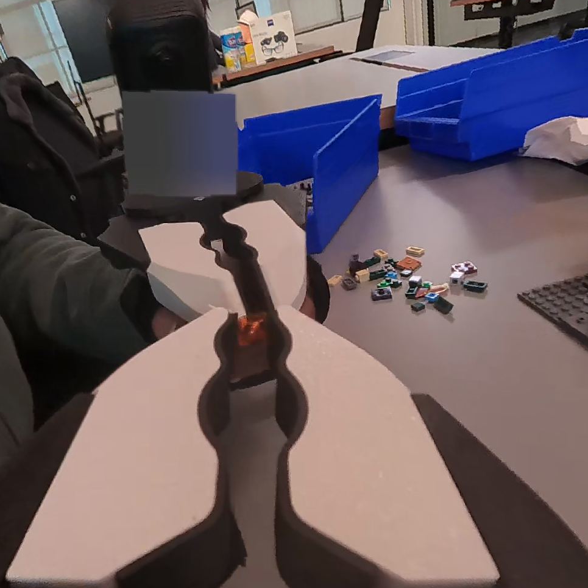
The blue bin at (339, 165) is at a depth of 21.9 in.
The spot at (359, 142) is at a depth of 24.4 in.
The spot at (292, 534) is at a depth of 2.6 in.
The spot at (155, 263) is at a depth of 7.2 in.
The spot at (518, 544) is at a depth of 2.7 in.
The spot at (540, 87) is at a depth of 24.8 in.
